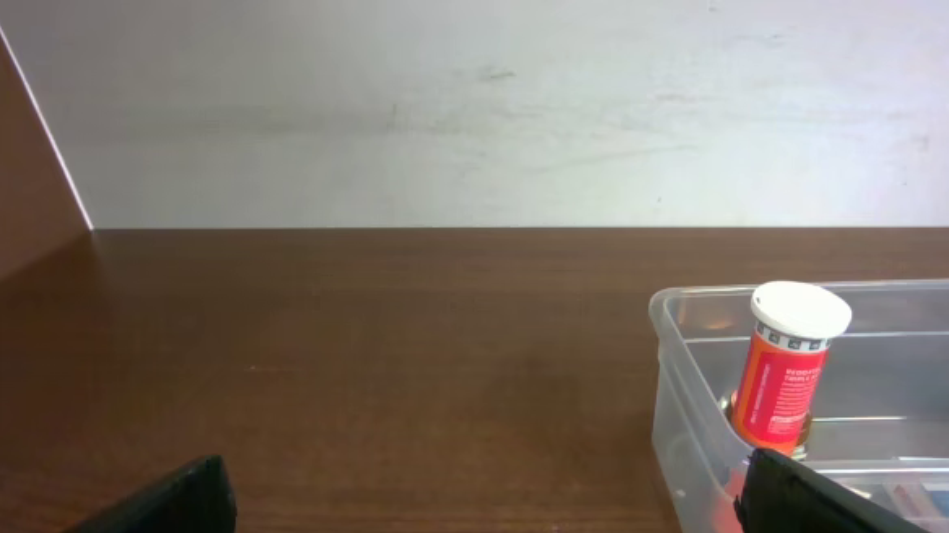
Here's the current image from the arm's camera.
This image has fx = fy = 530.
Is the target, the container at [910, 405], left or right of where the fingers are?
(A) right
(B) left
A
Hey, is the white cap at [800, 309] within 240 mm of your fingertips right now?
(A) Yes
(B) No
A
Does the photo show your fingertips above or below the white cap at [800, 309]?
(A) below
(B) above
A
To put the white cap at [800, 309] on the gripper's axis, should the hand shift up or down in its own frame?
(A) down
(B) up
A
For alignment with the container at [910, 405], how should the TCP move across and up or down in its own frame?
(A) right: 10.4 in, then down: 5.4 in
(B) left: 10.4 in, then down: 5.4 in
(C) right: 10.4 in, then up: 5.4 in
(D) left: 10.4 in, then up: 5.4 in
A
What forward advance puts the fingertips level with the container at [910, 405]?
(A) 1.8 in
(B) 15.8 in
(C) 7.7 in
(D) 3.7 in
C
